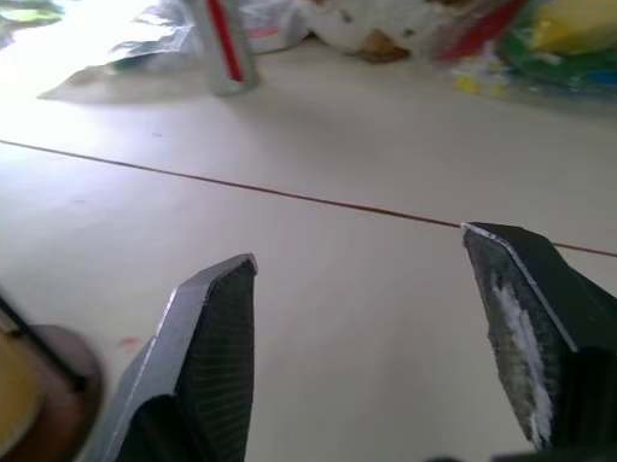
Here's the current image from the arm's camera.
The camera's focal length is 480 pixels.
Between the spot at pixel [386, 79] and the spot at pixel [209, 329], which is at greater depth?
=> The spot at pixel [386, 79]
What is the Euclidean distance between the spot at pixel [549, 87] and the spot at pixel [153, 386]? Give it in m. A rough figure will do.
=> 0.36 metres
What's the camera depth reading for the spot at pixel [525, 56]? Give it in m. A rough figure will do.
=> 0.34 metres
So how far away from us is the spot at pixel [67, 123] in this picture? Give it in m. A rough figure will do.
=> 0.43 metres
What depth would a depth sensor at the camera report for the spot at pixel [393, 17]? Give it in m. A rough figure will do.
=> 0.39 metres
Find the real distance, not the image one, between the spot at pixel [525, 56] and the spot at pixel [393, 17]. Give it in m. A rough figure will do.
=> 0.11 metres
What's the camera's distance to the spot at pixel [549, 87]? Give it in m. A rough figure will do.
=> 0.34 metres
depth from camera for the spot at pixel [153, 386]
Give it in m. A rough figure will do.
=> 0.06 metres
